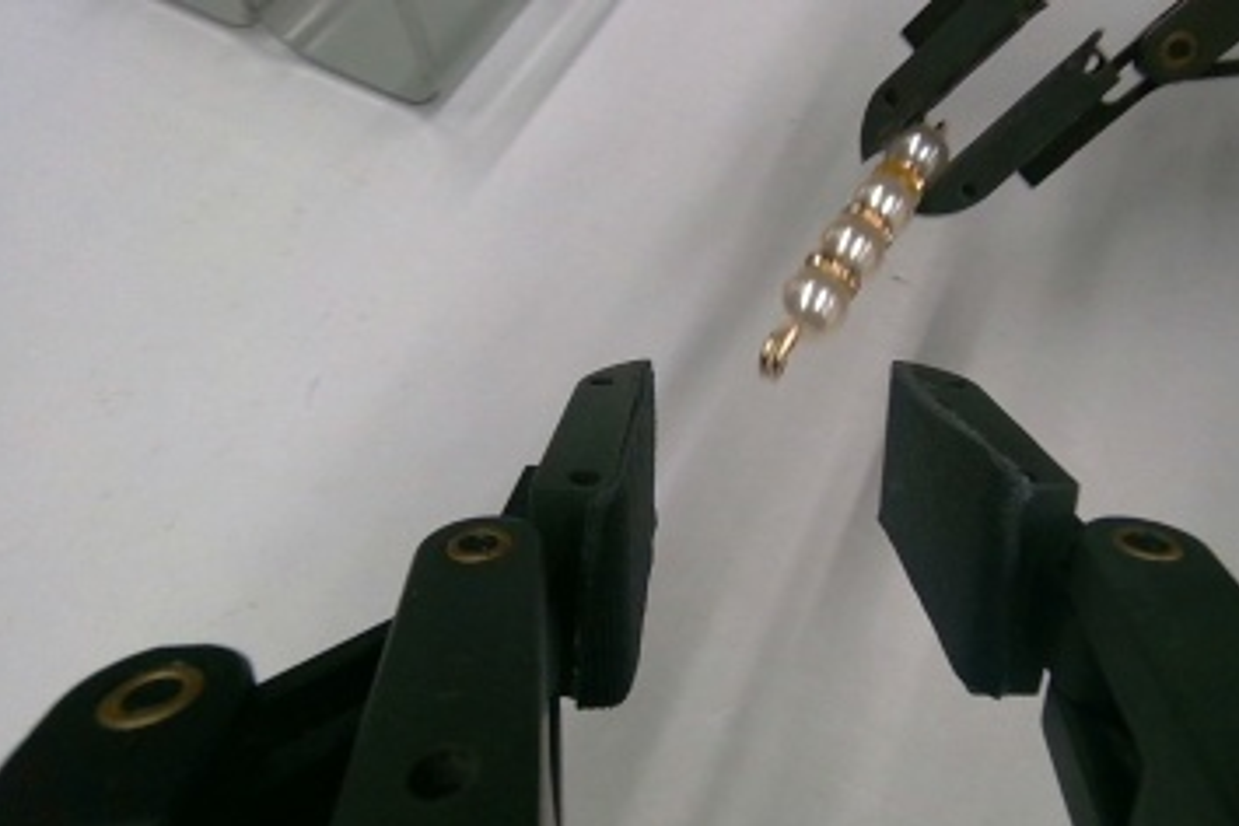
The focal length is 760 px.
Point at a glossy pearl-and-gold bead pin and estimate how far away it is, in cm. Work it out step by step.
Pixel: (883, 222)
Edge pixels: (827, 233), (875, 268)
Apparent size = sqrt((875 - 827)**2 + (268 - 233)**2) = 59 px
Actual size ~ 1.1 cm
Distance = focal length * actual size / apparent size = 760 * 1.1 / 59 = 14.2 cm
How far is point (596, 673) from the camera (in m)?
0.077
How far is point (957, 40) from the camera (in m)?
0.134
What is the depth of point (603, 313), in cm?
19.3
